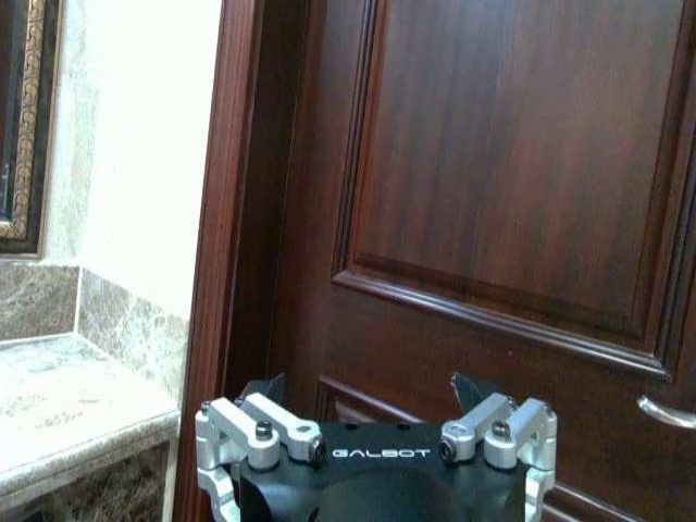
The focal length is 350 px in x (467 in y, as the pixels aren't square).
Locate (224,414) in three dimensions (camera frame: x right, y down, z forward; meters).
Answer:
(-0.056, 0.049, 0.152)

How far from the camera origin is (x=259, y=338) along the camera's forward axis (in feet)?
2.05

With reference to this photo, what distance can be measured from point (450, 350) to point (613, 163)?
0.846 ft

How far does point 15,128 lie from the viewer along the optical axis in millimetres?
627

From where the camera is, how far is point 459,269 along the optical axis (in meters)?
0.50

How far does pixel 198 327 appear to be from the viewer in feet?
1.87

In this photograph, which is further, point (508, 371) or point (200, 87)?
point (200, 87)

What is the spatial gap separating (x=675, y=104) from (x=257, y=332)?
1.988 ft

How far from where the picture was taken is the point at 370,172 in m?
0.56

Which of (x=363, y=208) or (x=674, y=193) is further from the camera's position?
(x=363, y=208)

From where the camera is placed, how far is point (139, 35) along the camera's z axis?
2.334 feet

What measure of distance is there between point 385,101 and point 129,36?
1.847 ft

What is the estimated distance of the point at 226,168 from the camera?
1.806 feet

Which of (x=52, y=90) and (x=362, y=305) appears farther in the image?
(x=52, y=90)

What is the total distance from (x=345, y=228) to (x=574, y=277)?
325mm

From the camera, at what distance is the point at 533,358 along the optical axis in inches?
17.65

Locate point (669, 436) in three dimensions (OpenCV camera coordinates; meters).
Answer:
(0.338, 0.140, 0.383)

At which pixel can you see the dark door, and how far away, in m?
(489, 163), 0.480 m
